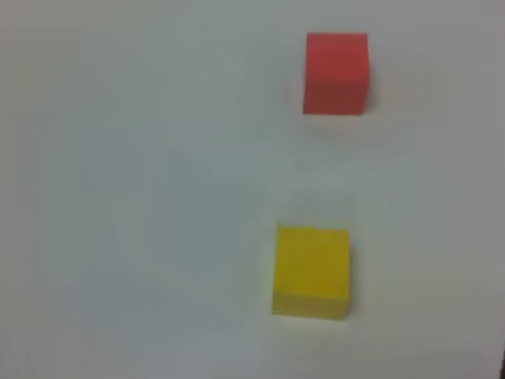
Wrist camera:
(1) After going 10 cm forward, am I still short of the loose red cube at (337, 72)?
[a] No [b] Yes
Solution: [b] Yes
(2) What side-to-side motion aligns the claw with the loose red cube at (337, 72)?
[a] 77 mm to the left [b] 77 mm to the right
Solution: [b] 77 mm to the right
